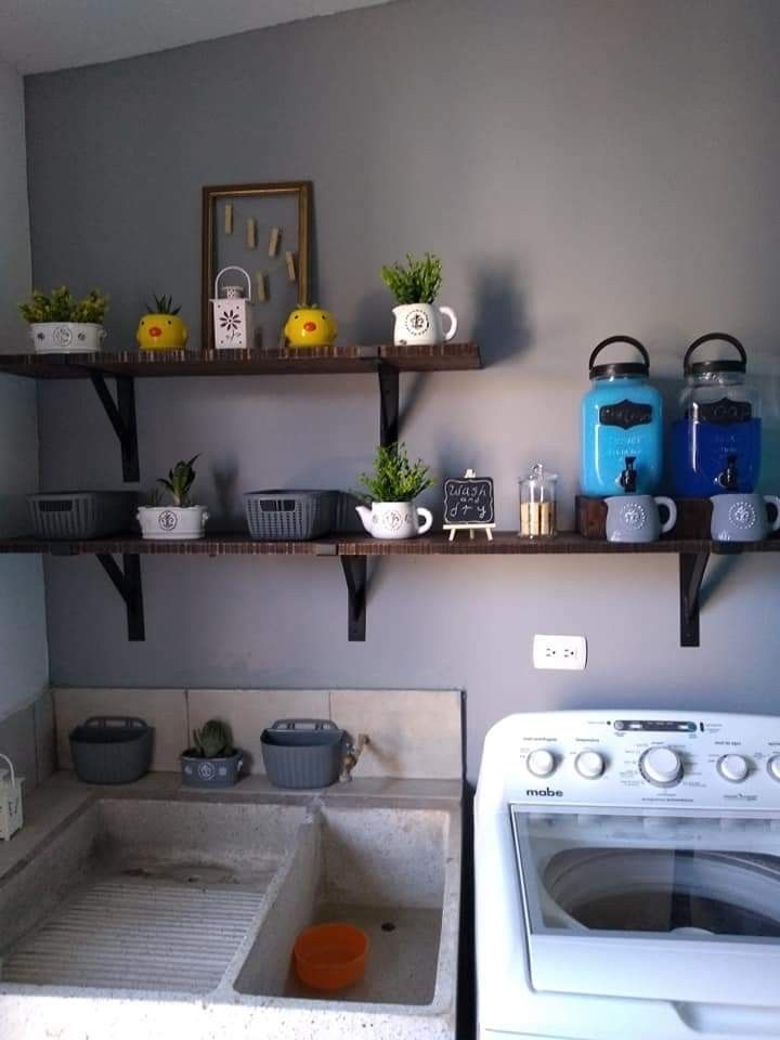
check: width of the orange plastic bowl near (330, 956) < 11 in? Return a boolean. true
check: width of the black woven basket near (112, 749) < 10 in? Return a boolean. true
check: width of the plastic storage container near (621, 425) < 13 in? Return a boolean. true
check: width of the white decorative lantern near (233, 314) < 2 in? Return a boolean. false
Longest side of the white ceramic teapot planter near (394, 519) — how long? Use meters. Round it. about 0.15 m
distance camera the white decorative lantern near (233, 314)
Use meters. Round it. about 2.26 m
